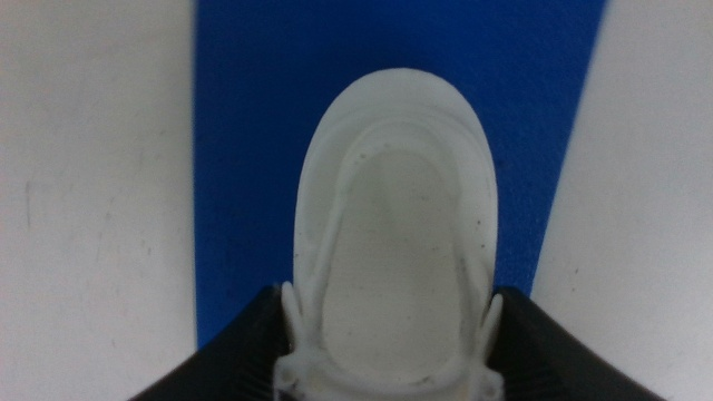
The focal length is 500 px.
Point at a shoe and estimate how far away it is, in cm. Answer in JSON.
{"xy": [392, 315], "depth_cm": 14.0}
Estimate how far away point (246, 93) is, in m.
0.138
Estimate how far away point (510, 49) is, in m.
0.128
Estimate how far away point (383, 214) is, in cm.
13.8
